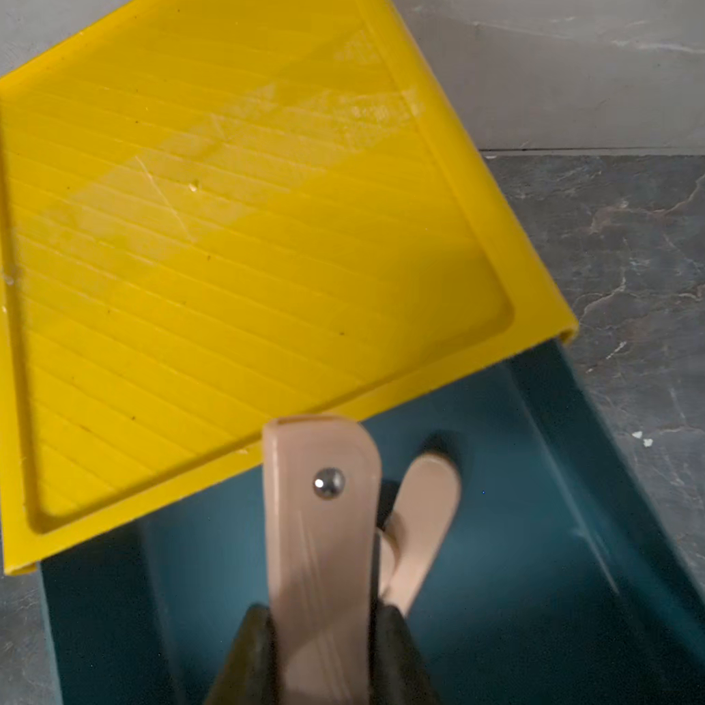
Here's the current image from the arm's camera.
**Question:** What distance is the pink knife at <316, 521> from the robot's fingertips? [inches] Reply in plain English.
**Answer:** It's 1.2 inches.

**Question:** I need the approach-axis distance from the fingertips to the open drawer at <585, 556>. [inches] Reply in plain English.
**Answer:** The open drawer at <585, 556> is 2.3 inches ahead.

**Question:** Are you pointing at the open drawer at <585, 556> closely enough that the miss is under 1.6 inches? Yes or no?
**Answer:** No

